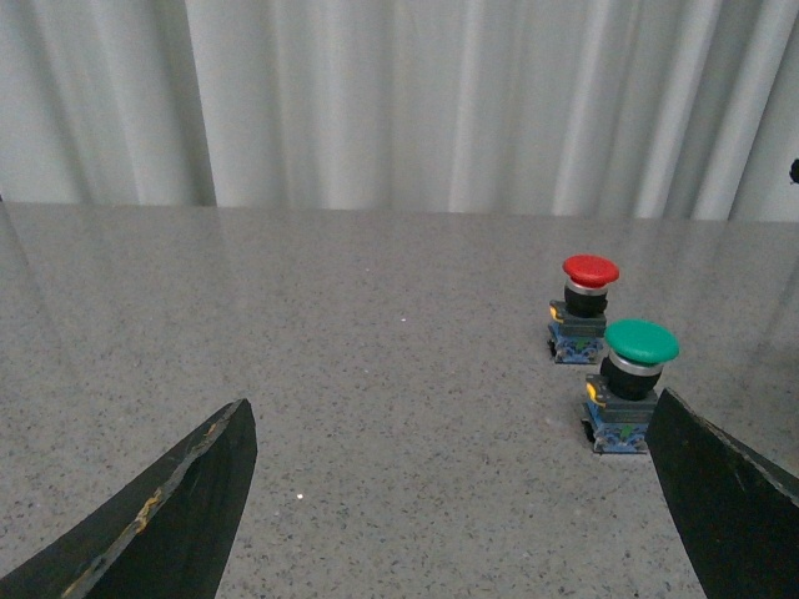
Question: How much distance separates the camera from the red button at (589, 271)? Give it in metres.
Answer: 0.341 m

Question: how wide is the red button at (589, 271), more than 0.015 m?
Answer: yes

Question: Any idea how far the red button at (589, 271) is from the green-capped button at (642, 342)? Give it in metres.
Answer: 0.087 m

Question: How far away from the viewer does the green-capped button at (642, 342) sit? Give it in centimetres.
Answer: 26.5 cm

